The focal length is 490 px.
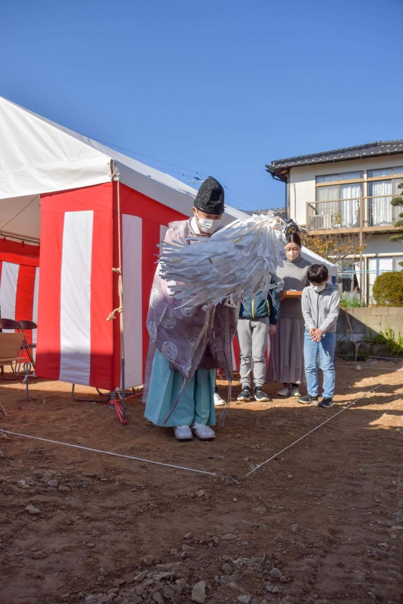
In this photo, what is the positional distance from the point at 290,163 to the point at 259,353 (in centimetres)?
1329

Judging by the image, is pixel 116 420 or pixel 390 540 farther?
pixel 116 420

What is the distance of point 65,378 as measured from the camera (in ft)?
14.1

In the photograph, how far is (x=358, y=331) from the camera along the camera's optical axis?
9.80 metres

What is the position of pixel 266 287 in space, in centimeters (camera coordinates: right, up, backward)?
(37, 8, -277)

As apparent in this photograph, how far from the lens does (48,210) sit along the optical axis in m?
4.44

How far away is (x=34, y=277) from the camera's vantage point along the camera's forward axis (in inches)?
303

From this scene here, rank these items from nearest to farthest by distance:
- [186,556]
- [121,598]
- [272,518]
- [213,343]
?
1. [121,598]
2. [186,556]
3. [272,518]
4. [213,343]

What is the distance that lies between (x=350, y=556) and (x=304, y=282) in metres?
3.56

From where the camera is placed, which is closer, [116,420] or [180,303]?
[180,303]

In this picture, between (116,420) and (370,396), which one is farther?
(370,396)

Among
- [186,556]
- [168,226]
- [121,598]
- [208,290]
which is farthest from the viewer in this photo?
[168,226]

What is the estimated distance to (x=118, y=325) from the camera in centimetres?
411

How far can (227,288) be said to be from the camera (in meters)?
2.60

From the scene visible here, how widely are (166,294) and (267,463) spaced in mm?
1211

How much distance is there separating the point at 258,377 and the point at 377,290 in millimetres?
7414

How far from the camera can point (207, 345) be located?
330 cm

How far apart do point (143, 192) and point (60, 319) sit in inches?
53.3

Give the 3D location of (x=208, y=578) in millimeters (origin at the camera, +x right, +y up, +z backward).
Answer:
(23, -873, -1548)

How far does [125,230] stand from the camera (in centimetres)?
425

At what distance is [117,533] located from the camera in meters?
1.85

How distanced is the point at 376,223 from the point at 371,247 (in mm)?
786

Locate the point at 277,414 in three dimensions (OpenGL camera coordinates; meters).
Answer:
(0.64, -0.96, -4.17)
